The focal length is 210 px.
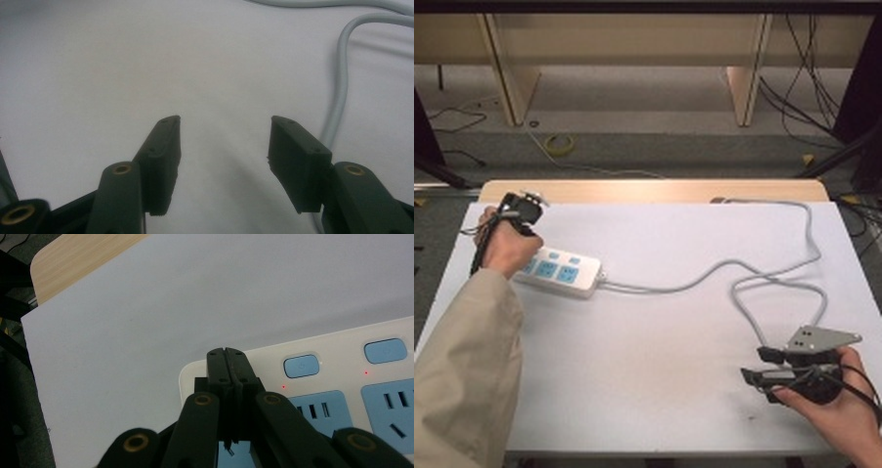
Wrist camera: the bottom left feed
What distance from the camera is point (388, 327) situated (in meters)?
0.11

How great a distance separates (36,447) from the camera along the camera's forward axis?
1033 mm

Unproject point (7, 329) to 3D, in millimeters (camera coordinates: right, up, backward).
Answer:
(-1208, 134, -1273)

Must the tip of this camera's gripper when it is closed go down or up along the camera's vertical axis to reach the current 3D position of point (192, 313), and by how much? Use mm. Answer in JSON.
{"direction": "up", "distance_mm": 39}

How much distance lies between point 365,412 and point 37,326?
0.28 metres

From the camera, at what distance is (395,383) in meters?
0.11

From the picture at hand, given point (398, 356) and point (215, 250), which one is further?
point (215, 250)

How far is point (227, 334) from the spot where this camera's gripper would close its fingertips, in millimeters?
55

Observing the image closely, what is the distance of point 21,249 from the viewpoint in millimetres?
1412

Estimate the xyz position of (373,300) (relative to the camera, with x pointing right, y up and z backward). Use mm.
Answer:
(112, 34, -142)

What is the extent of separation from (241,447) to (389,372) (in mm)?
86

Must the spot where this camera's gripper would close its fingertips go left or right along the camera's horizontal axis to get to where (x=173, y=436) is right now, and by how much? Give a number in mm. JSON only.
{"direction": "left", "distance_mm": 18}

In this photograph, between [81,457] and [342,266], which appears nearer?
[342,266]

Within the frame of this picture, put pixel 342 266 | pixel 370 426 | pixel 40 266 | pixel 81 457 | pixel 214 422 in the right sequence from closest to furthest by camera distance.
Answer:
1. pixel 214 422
2. pixel 370 426
3. pixel 342 266
4. pixel 81 457
5. pixel 40 266

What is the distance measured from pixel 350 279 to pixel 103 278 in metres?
0.21

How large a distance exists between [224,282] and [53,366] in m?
0.18

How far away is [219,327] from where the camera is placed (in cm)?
16.7

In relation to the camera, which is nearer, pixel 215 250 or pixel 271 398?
pixel 271 398

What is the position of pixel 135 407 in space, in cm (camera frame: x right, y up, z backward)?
(-5.9, -4.6, -17.3)

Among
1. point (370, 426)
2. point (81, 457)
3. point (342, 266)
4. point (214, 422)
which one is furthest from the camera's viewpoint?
point (81, 457)

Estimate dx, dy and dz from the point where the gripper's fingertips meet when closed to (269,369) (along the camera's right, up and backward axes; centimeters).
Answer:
(2.7, -0.3, -0.9)

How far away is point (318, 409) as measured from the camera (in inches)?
4.43

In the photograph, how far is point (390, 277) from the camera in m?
0.14

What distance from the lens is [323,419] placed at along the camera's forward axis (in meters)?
0.11

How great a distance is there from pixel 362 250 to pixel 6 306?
1.55 meters

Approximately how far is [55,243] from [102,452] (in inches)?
10.19

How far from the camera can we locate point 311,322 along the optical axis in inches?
5.89
